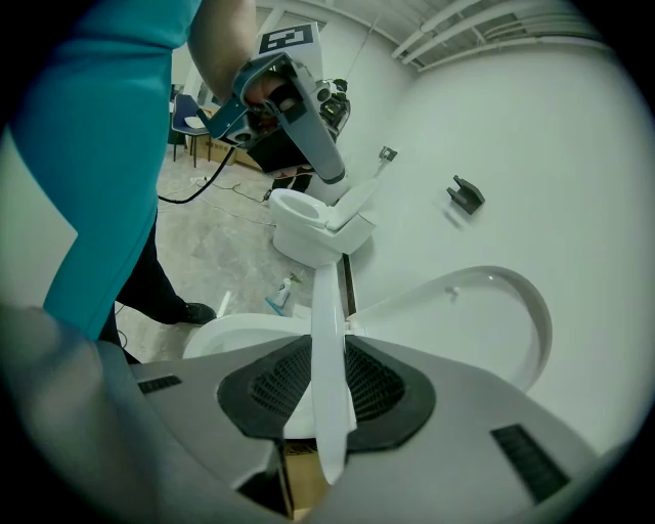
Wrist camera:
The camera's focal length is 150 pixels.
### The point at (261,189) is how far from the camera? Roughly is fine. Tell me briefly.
The point at (261,189) lies at roughly 1.68 m from the camera.

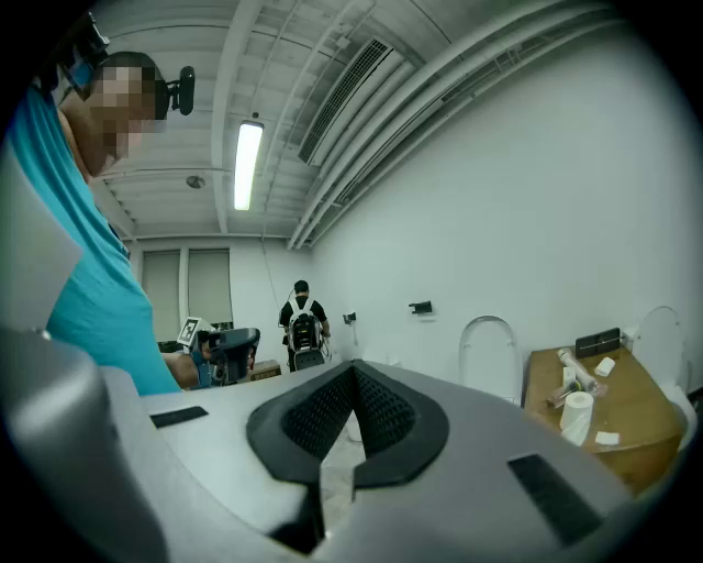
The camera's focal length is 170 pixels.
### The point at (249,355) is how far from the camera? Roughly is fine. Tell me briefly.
The point at (249,355) lies at roughly 0.29 m from the camera.

